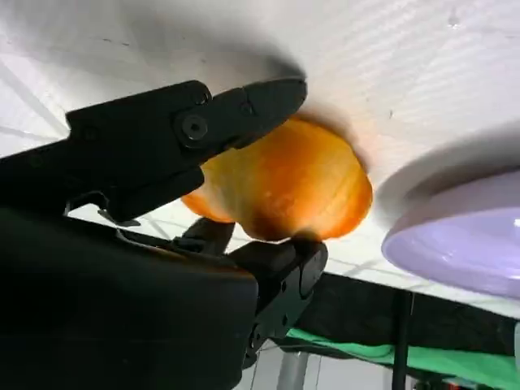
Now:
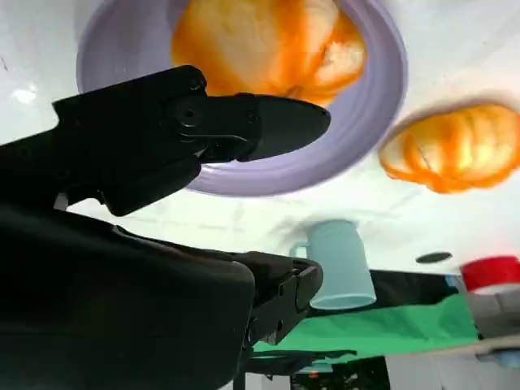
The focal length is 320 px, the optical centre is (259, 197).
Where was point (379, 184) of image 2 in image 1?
out of view
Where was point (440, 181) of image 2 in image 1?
out of view
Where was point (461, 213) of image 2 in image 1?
out of view
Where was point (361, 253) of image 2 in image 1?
out of view
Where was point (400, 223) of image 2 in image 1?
out of view
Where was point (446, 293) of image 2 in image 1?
out of view
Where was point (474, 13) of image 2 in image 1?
out of view
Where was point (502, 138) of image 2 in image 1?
out of view
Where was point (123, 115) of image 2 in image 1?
on the gripper
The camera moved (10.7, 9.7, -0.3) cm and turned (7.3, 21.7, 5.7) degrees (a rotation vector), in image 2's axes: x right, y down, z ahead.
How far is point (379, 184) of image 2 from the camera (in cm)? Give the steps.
In image 1: out of view, so can't triangulate
Depth by eye ≈ 32.5 cm
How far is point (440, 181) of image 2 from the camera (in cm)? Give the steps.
In image 1: out of view, so can't triangulate
Depth by eye ≈ 26.8 cm
